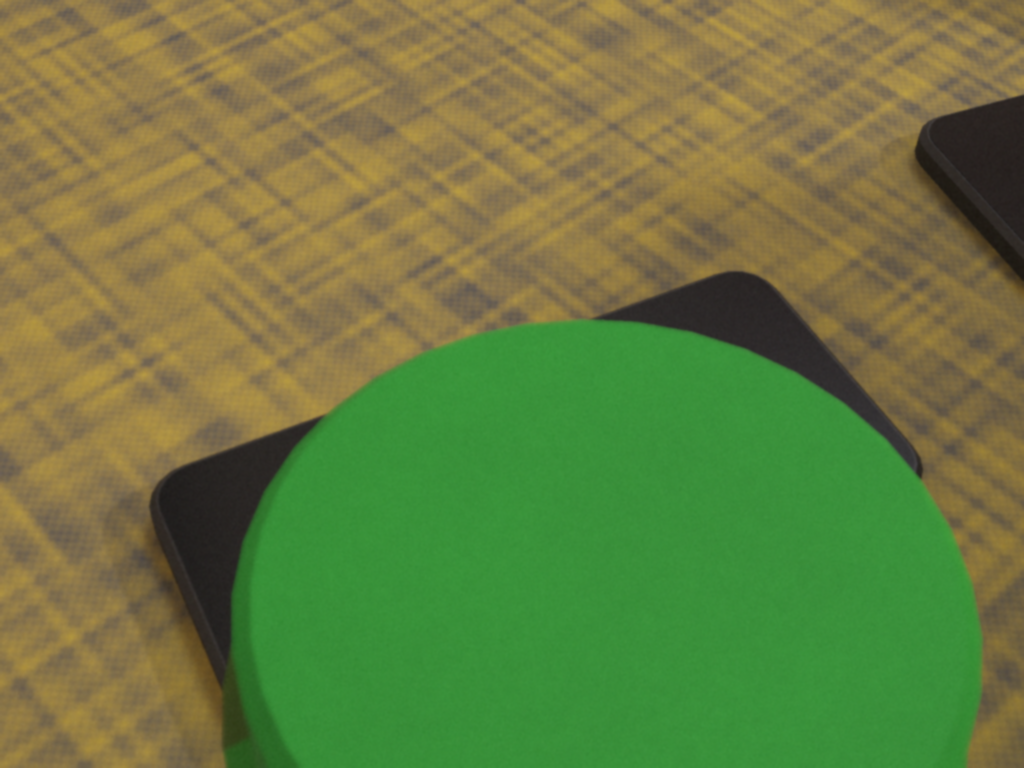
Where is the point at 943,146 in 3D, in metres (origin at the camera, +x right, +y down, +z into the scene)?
(0.105, -0.058, 0.353)

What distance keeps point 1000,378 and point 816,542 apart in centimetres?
18.4

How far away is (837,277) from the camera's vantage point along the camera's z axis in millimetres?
334

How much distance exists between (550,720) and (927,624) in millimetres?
38

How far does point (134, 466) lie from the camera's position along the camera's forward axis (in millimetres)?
294

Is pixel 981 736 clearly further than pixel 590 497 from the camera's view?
Yes

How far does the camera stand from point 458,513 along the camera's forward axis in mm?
148

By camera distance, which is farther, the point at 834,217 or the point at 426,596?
the point at 834,217

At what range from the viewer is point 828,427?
0.515 feet

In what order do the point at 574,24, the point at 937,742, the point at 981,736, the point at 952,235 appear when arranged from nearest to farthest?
the point at 937,742 < the point at 981,736 < the point at 952,235 < the point at 574,24

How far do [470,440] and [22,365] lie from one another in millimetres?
186

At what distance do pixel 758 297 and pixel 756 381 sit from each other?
0.524 feet

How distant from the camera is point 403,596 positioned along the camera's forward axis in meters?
0.142

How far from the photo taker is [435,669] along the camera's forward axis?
0.448 feet

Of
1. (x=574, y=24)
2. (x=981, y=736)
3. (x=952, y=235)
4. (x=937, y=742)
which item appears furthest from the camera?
(x=574, y=24)

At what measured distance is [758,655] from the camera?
0.453ft

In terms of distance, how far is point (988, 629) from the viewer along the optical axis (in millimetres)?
273

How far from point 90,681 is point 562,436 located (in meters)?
0.142

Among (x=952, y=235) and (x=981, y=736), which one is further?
(x=952, y=235)

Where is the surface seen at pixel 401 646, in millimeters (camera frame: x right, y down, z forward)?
(-10, 25, 138)

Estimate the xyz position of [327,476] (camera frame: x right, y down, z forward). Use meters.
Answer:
(-0.019, 0.010, 0.151)

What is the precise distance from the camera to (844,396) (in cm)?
29.9

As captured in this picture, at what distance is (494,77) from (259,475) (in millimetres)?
145
